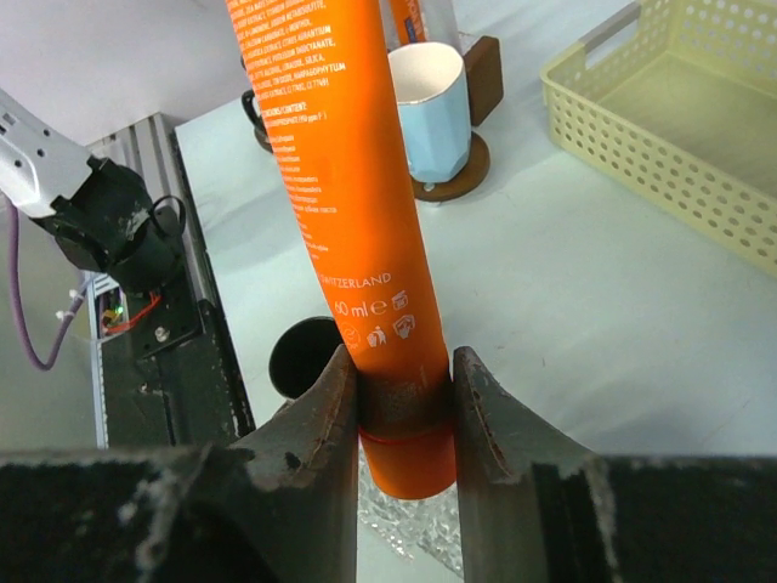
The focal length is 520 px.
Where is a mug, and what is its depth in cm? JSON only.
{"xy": [427, 63], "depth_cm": 46.8}
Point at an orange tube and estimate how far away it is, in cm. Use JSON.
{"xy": [312, 47], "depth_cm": 9.1}
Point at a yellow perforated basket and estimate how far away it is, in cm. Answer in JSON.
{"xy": [746, 114], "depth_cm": 52.2}
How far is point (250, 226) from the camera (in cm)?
58.8
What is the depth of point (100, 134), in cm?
74.1
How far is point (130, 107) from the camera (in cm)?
73.3
